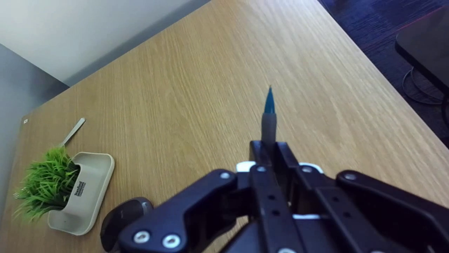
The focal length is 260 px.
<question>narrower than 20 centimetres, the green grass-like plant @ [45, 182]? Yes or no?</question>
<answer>yes</answer>
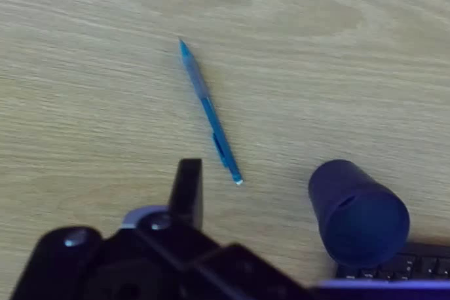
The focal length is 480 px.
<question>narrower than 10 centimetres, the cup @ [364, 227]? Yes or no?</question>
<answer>yes</answer>
